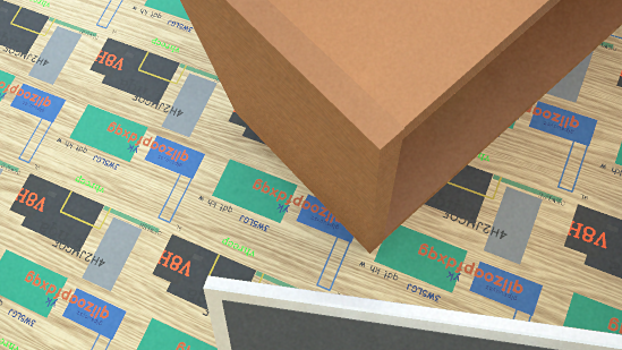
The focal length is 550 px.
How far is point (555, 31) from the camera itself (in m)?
0.496

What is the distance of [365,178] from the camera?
293 mm

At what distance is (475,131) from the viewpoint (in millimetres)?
472

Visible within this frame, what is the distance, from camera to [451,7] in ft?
0.849

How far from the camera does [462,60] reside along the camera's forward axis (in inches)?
9.81

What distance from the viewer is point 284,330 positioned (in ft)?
0.945

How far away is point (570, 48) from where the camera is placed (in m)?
0.490

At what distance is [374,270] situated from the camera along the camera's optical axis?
1.491 feet

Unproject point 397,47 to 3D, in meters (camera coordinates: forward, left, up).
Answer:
(0.254, -0.039, 0.058)

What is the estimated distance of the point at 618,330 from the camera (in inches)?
16.68
